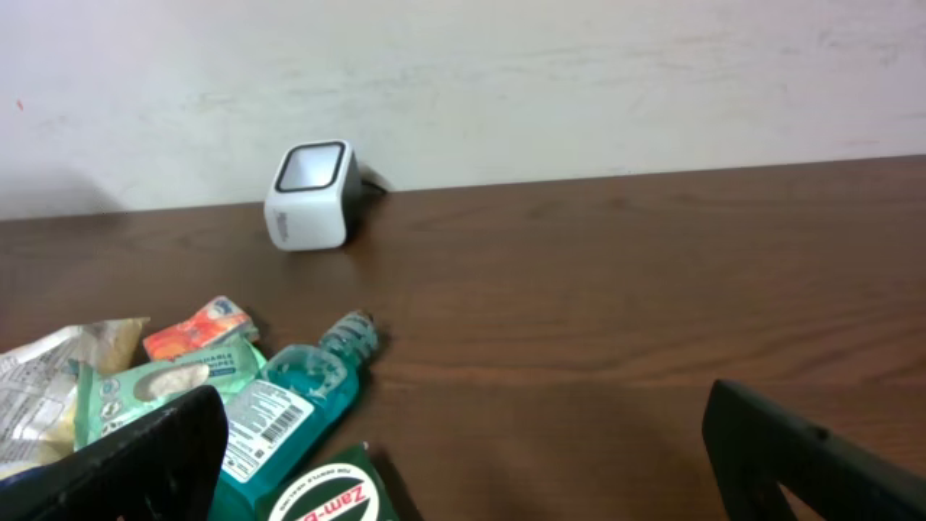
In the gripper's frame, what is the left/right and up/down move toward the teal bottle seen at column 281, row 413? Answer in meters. 0.104 meters left; 0.123 meters down
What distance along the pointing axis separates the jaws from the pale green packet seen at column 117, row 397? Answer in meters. 0.159 meters
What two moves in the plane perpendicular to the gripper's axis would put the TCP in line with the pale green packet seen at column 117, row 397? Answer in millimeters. 217 millimeters left; 131 millimeters down
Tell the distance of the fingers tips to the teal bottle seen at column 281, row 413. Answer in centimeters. 21.1 centimeters
